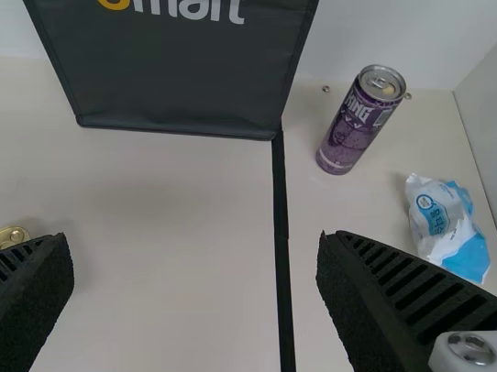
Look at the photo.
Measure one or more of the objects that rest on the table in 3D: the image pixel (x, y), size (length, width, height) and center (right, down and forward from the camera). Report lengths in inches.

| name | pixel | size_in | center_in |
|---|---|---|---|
| purple beverage can | [377, 91] | [2.5, 2.1, 5.9] | [5.4, -2.9, 19.2] |

